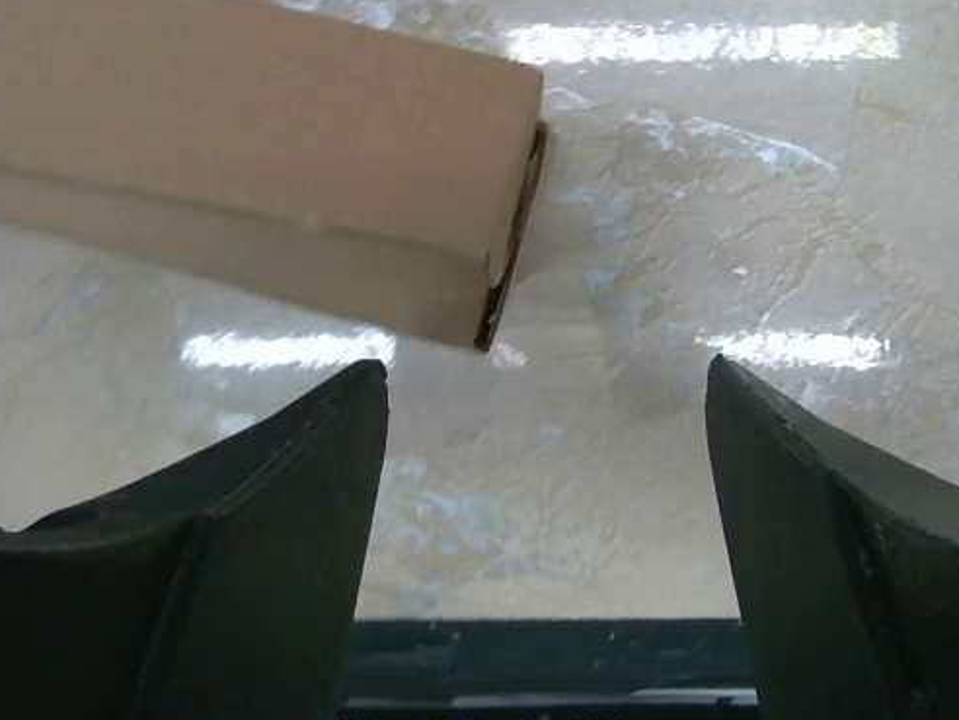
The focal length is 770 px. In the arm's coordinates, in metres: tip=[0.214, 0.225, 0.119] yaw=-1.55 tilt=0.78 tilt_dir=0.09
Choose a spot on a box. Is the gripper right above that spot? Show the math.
Box: pixel (326, 164)
Going straight down, the gripper lands at: (569, 309)
Gap right in the picture ~ -0.038 m
Gap up in the picture ~ 0.041 m
Picture right, in the arm's axes = (cos(yaw), sin(yaw)) = (cos(-1.55), sin(-1.55)) = (0.021, -1.000)
Picture up, in the arm's axes = (-sin(yaw), cos(yaw)) = (1.000, 0.021)
Move = gap right * picture right + gap up * picture up = -0.038 * (0.021, -1.000) + 0.041 * (1.000, 0.021) = (0.040, 0.039) m
New position = tip + move = (0.214, 0.225) + (0.040, 0.039) = (0.254, 0.264) m
Length of the move = sqrt(0.040**2 + 0.039**2) = 0.056 m
Lined up (within 0.02 m)? 0.056 >= 0.02, so no
